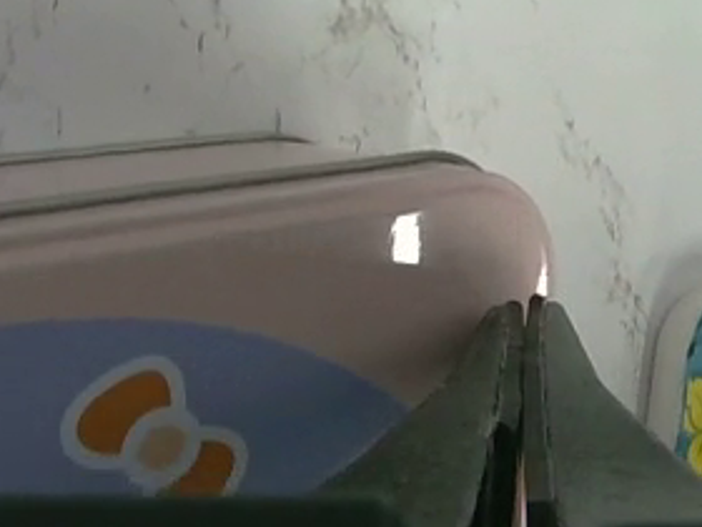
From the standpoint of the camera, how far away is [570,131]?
0.238 meters

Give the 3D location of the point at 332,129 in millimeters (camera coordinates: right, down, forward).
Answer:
(-3, -27, 199)

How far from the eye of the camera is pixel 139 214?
0.391 ft

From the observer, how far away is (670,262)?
27.1cm

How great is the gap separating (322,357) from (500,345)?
0.075 ft

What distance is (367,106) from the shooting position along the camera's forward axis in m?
0.203

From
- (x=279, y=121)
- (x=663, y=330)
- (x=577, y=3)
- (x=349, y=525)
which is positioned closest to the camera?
(x=349, y=525)

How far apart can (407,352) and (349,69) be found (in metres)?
0.082

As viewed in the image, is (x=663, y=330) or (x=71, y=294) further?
(x=663, y=330)

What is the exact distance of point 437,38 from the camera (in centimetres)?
21.0

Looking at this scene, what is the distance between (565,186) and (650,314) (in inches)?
2.12

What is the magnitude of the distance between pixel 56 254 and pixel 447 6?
0.123 metres

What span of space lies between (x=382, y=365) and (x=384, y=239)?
0.017m

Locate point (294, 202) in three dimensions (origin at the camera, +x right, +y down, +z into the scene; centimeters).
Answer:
(-0.7, -0.8, 12.8)

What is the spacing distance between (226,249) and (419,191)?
0.098 feet

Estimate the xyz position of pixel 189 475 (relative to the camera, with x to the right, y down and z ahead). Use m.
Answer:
(-0.018, 0.025, 0.122)

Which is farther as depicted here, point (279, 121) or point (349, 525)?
point (279, 121)

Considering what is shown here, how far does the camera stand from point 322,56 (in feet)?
0.640

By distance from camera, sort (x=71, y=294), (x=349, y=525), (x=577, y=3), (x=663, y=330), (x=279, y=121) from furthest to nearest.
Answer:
(x=663, y=330) → (x=577, y=3) → (x=279, y=121) → (x=71, y=294) → (x=349, y=525)

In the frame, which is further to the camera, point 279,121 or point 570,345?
point 279,121

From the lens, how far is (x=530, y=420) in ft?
0.322

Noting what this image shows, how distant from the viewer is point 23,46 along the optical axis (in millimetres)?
165

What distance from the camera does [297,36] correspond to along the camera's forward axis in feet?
0.628
